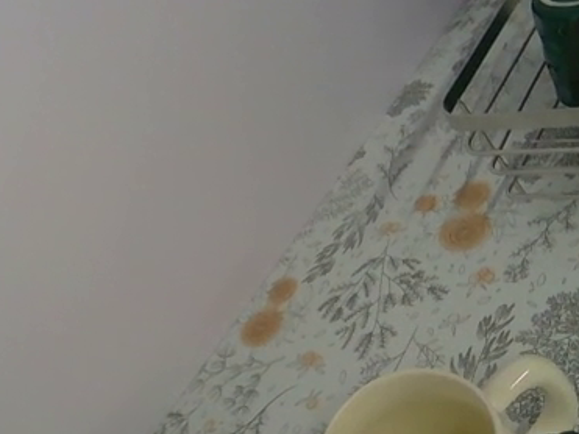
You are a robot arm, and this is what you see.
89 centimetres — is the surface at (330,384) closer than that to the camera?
yes
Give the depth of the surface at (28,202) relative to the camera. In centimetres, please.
About 44.6 centimetres.
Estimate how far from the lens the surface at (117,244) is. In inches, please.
I'd say 19.8 inches.
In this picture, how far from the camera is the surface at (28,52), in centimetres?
Looks like 43.7 centimetres.
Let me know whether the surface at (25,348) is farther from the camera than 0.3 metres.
yes
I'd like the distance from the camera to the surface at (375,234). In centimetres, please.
59.2 centimetres from the camera.
